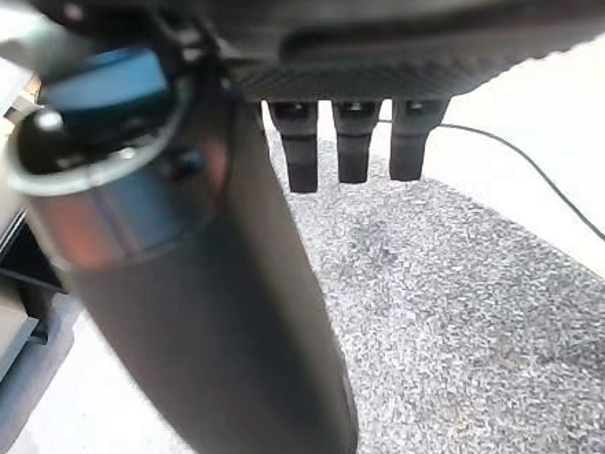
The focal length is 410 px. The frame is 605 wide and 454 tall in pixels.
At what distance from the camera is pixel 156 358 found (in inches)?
2.81

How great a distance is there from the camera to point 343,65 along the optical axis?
0.060 meters

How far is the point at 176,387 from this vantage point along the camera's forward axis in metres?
0.075

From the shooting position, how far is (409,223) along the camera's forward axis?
48.3 centimetres

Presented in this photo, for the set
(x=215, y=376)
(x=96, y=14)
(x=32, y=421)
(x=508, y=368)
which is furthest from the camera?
(x=32, y=421)

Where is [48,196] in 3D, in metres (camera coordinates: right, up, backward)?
(-0.034, 0.004, -0.057)

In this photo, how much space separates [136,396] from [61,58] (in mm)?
697

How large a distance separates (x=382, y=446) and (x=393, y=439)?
0.044 feet

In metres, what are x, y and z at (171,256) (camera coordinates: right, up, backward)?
(-0.020, -0.004, -0.062)

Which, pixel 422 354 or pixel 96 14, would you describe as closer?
pixel 96 14

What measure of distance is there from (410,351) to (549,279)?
14.6cm

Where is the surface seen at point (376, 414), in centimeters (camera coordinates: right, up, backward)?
(7.3, -18.6, -41.4)

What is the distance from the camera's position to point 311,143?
0.127m

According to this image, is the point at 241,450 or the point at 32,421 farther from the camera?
the point at 32,421

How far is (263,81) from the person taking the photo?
65mm

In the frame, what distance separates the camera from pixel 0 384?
911 millimetres

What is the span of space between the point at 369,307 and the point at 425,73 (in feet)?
1.408

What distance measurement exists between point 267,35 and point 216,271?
36 millimetres

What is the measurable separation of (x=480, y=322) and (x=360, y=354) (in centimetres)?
13.3

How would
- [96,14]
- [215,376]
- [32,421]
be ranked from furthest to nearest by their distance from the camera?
1. [32,421]
2. [215,376]
3. [96,14]

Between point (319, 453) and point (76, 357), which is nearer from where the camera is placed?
point (319, 453)

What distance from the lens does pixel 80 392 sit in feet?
2.415

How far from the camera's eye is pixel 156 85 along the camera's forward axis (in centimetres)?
5.8
